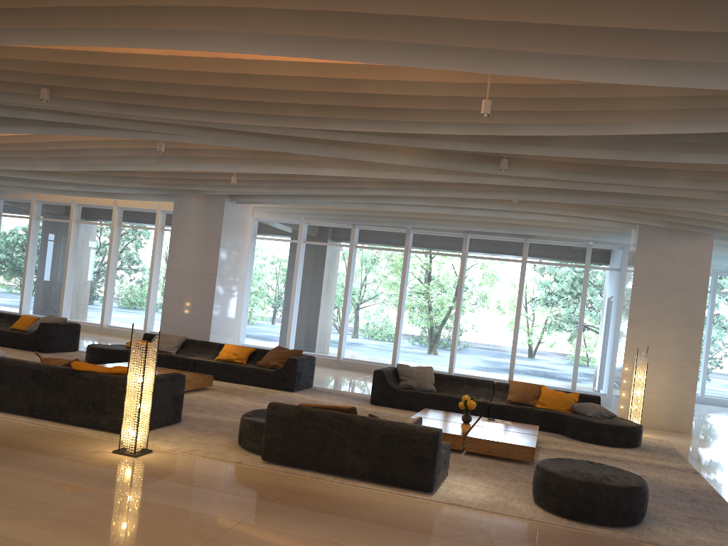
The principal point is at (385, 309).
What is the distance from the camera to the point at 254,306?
16.2 metres

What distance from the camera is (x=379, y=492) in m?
5.49

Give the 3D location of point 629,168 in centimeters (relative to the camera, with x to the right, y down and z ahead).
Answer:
(303, -176, 785)

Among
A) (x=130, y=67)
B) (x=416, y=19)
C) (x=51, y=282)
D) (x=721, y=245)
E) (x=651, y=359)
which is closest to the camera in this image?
(x=416, y=19)

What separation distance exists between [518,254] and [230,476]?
1043 cm

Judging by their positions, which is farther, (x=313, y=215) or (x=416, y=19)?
(x=313, y=215)

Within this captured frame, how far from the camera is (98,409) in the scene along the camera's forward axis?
645cm

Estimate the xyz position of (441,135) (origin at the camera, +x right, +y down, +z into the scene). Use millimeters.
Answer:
(644, -2000, 7249)

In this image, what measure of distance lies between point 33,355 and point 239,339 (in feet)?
17.4

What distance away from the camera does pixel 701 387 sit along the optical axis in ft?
54.9

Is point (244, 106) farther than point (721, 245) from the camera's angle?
No

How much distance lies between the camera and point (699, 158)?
6693mm

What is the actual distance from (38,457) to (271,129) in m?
4.32

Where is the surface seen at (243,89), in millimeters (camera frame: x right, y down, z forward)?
(-1547, -2385, 6852)

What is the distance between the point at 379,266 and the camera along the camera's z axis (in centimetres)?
1537

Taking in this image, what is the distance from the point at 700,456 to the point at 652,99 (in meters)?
5.52

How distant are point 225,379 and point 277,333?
524 centimetres

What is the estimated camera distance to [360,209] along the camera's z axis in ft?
47.3

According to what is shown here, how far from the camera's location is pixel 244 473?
560 centimetres

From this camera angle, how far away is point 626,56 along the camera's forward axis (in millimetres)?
4528

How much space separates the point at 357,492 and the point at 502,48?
3738 millimetres

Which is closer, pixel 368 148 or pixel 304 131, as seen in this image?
pixel 304 131

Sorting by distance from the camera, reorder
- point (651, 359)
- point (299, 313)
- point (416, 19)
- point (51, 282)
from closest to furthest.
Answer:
1. point (416, 19)
2. point (651, 359)
3. point (299, 313)
4. point (51, 282)
